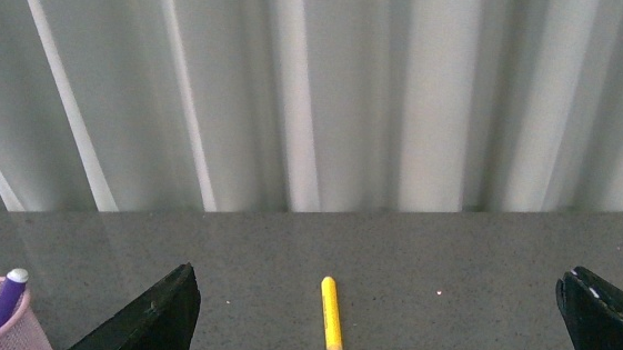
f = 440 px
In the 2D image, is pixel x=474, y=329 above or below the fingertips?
below

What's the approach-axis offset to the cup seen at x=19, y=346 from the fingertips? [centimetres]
16.8cm

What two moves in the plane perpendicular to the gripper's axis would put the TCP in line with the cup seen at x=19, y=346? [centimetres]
left 27.0cm; down 22.9cm

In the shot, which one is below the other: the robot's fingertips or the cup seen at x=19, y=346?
the cup seen at x=19, y=346

